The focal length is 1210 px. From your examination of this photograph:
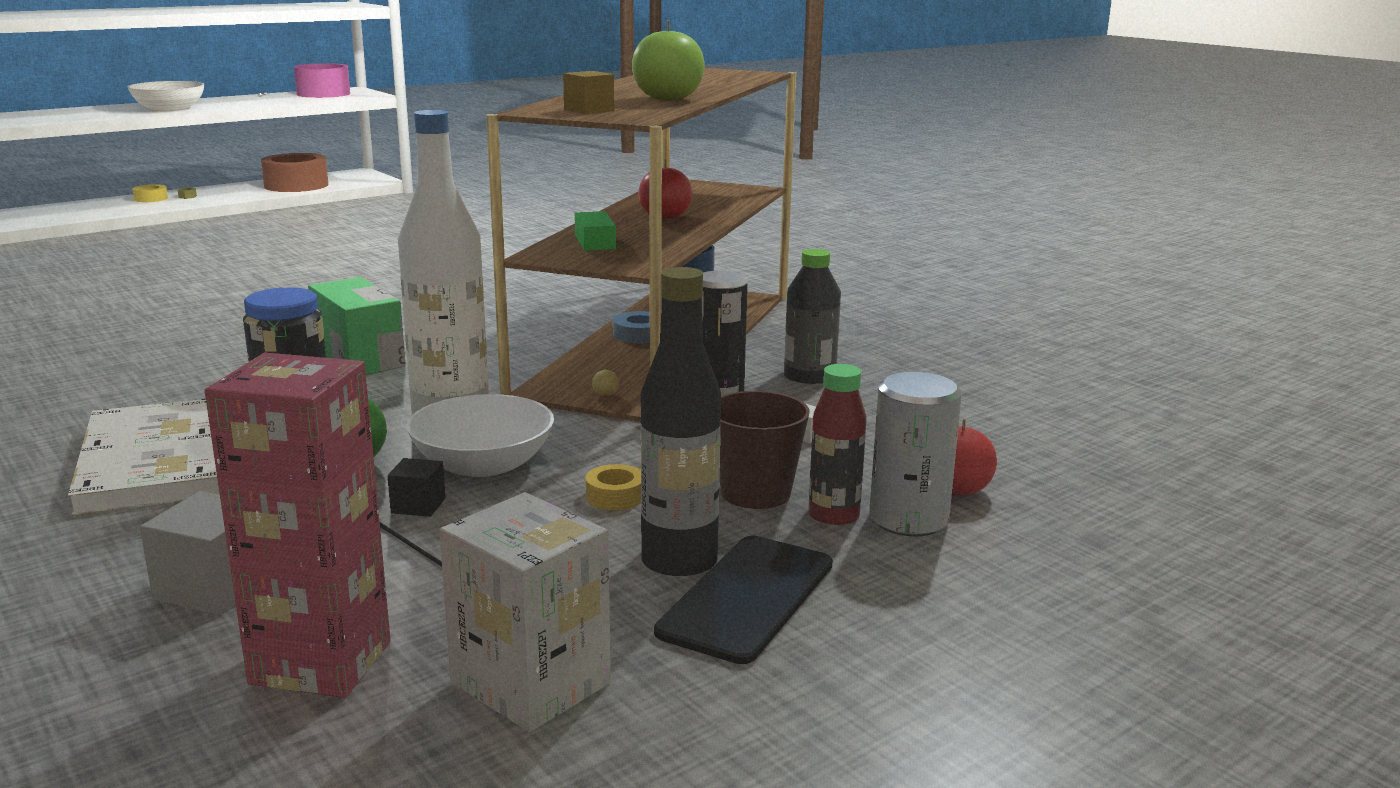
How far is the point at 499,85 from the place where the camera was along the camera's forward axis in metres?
3.56

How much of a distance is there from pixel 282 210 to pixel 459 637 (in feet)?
4.77

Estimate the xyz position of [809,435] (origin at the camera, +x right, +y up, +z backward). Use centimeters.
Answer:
(10.5, -4.0, -115.6)

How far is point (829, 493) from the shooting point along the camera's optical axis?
0.99 metres

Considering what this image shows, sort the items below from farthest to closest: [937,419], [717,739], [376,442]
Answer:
1. [376,442]
2. [937,419]
3. [717,739]

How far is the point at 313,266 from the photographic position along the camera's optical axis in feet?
5.62

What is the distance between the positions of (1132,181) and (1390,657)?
66.35 inches

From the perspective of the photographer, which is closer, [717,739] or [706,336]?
[717,739]

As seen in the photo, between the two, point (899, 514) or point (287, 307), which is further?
point (287, 307)

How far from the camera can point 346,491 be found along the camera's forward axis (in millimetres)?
747

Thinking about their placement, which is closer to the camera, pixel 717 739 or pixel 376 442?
pixel 717 739

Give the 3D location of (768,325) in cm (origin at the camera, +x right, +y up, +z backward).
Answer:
(8.5, 8.5, -149.2)

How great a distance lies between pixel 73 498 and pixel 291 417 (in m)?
0.41

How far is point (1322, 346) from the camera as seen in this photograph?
57.00 inches

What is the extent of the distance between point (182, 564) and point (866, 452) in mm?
600

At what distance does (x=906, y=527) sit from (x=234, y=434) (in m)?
0.52

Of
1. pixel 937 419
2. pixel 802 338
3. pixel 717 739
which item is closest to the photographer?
pixel 717 739

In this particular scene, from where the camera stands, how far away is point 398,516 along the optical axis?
1.00 meters

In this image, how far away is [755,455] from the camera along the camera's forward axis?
3.279 ft

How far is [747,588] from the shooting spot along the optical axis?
889 millimetres

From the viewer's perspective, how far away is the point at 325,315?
1.33 m

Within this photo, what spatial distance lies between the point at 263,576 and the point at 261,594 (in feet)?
0.04

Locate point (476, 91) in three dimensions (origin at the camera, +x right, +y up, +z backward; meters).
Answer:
(-0.636, 0.861, -3.433)
